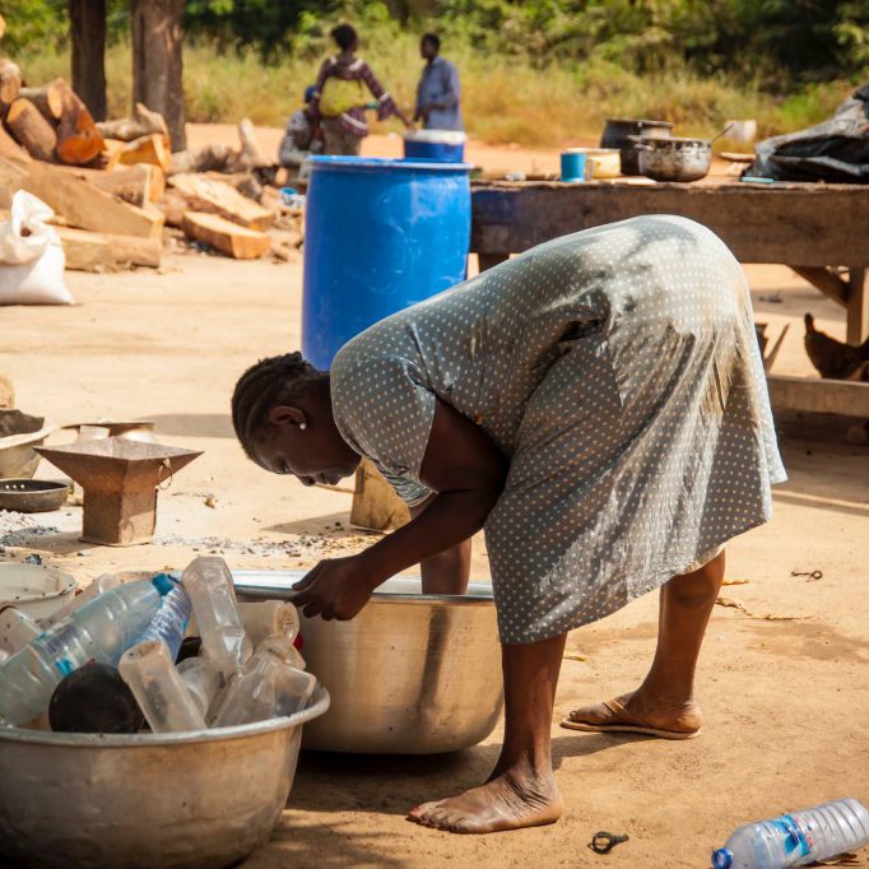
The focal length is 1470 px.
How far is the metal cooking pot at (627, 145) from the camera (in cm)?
685.2
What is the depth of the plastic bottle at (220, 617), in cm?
292.2
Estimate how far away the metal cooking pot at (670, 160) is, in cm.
650.8
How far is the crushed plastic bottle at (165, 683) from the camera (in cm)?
260.7
